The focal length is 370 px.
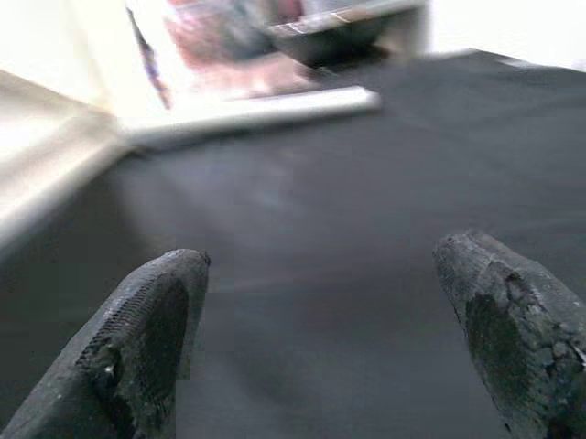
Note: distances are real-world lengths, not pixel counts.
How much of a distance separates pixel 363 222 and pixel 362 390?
0.127 metres

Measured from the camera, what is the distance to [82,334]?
6.4cm

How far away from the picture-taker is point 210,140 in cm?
48.7

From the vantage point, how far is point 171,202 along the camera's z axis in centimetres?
34.2

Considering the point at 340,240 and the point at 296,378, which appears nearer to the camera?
the point at 296,378

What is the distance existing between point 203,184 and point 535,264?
329mm

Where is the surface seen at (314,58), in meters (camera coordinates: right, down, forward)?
(0.058, -0.429, 1.014)

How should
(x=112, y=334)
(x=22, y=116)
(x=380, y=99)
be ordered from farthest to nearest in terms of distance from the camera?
1. (x=380, y=99)
2. (x=22, y=116)
3. (x=112, y=334)

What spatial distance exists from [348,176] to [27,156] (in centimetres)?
30.4

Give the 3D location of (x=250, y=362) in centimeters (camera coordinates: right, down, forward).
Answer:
(-1.9, 6.7, 16.9)

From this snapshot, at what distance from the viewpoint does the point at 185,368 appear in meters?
0.084

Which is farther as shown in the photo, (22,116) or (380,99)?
(380,99)

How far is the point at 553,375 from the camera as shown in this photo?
0.060 meters

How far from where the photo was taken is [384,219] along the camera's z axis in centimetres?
25.3

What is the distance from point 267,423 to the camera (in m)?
0.141

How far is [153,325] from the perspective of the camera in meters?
0.071

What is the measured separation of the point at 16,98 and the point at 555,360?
43.8cm

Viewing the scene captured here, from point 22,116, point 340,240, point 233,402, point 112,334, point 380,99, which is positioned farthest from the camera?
point 380,99

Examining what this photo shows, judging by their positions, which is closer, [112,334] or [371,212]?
[112,334]

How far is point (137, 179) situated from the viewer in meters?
0.410

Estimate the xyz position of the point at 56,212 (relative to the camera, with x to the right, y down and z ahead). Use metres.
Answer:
(-0.236, -0.003, 0.369)

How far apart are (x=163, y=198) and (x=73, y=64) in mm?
210

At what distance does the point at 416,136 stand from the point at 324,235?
0.188 meters
